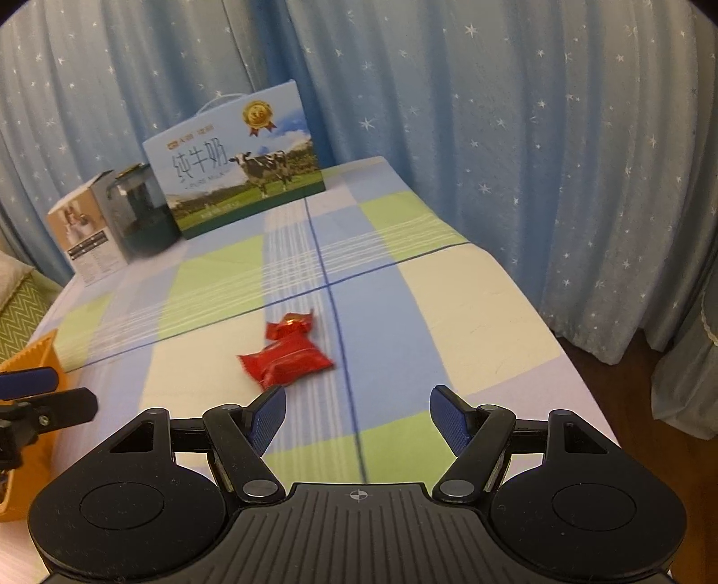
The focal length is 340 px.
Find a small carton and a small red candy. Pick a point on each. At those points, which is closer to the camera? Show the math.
Small carton: at (83, 234), depth ≈ 47.4 cm
Small red candy: at (290, 357), depth ≈ 26.0 cm
Comparison: 26.0 < 47.4
Answer: small red candy
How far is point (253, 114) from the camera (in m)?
0.444
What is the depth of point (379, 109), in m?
0.621
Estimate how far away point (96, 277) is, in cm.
53.2
